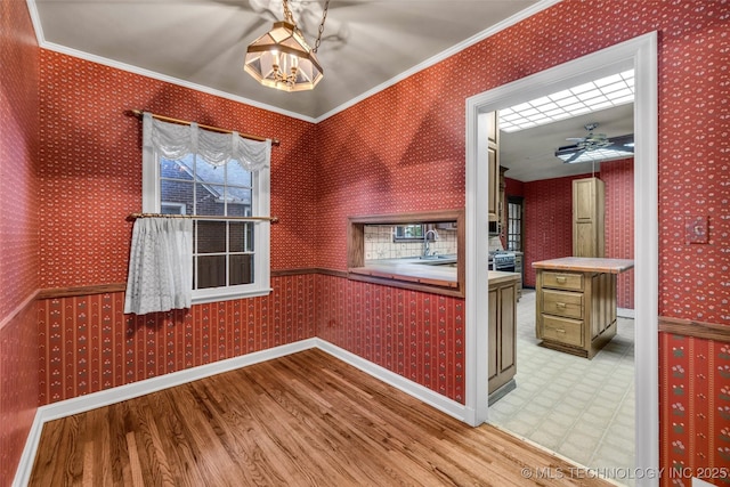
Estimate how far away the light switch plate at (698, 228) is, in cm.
136.8
